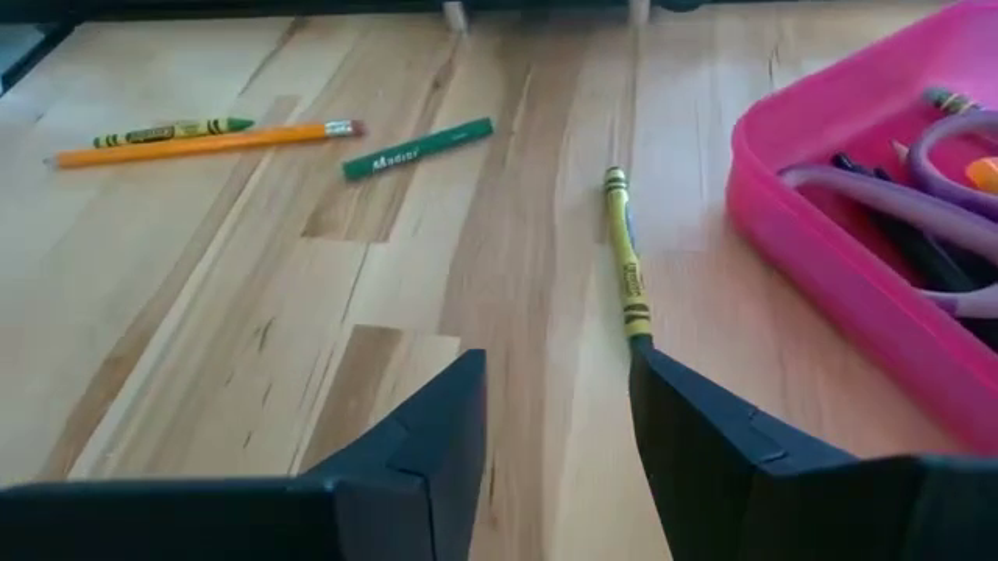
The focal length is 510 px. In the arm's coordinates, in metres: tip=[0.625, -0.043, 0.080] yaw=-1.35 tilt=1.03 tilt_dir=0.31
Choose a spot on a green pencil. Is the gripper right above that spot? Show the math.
Green pencil: pixel (418, 150)
Where the gripper would land: (568, 466)
Error right in the picture ~ -0.060 m
Error up in the picture ~ 0.149 m
Picture right, in the arm's axes = (cos(yaw), sin(yaw)) = (cos(-1.35), sin(-1.35)) = (0.219, -0.976)
Picture up, in the arm's axes = (-sin(yaw), cos(yaw)) = (0.976, 0.219)
Move = error right * picture right + error up * picture up = -0.060 * (0.219, -0.976) + 0.149 * (0.976, 0.219) = (0.132, 0.091) m
Target = tip + move = (0.625, -0.043) + (0.132, 0.091) = (0.757, 0.048) m
Distance to move = sqrt(0.132**2 + 0.091**2) = 0.160 m
Lined up (within 0.02 m)? 0.160 >= 0.02, so no
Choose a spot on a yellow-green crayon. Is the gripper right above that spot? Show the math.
Yellow-green crayon: pixel (626, 273)
Where the gripper would land: (568, 466)
Error right in the picture ~ 0.028 m
Error up in the picture ~ 0.069 m
Picture right, in the arm's axes = (cos(yaw), sin(yaw)) = (cos(-1.35), sin(-1.35)) = (0.219, -0.976)
Picture up, in the arm's axes = (-sin(yaw), cos(yaw)) = (0.976, 0.219)
Move = error right * picture right + error up * picture up = 0.028 * (0.219, -0.976) + 0.069 * (0.976, 0.219) = (0.073, -0.012) m
Target = tip + move = (0.625, -0.043) + (0.073, -0.012) = (0.698, -0.055) m
Distance to move = sqrt(0.073**2 + (-0.012)**2) = 0.074 m
Lined up (within 0.02 m)? 0.074 >= 0.02, so no
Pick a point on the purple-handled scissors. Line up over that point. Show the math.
Purple-handled scissors: pixel (920, 184)
Where the gripper would land: (568, 466)
Error right in the picture ~ 0.132 m
Error up in the picture ~ 0.085 m
Picture right, in the arm's axes = (cos(yaw), sin(yaw)) = (cos(-1.35), sin(-1.35)) = (0.219, -0.976)
Picture up, in the arm's axes = (-sin(yaw), cos(yaw)) = (0.976, 0.219)
Move = error right * picture right + error up * picture up = 0.132 * (0.219, -0.976) + 0.085 * (0.976, 0.219) = (0.112, -0.110) m
Target = tip + move = (0.625, -0.043) + (0.112, -0.110) = (0.737, -0.153) m
Distance to move = sqrt(0.112**2 + (-0.110)**2) = 0.157 m
Lined up already (within 0.02 m)? 0.157 >= 0.02, so no
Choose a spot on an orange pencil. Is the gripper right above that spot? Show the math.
Orange pencil: pixel (203, 144)
Where the gripper would land: (568, 466)
Error right in the picture ~ -0.183 m
Error up in the picture ~ 0.173 m
Picture right, in the arm's axes = (cos(yaw), sin(yaw)) = (cos(-1.35), sin(-1.35)) = (0.219, -0.976)
Picture up, in the arm's axes = (-sin(yaw), cos(yaw)) = (0.976, 0.219)
Move = error right * picture right + error up * picture up = -0.183 * (0.219, -0.976) + 0.173 * (0.976, 0.219) = (0.129, 0.216) m
Target = tip + move = (0.625, -0.043) + (0.129, 0.216) = (0.754, 0.173) m
Distance to move = sqrt(0.129**2 + 0.216**2) = 0.252 m
Lined up (within 0.02 m)? 0.252 >= 0.02, so no
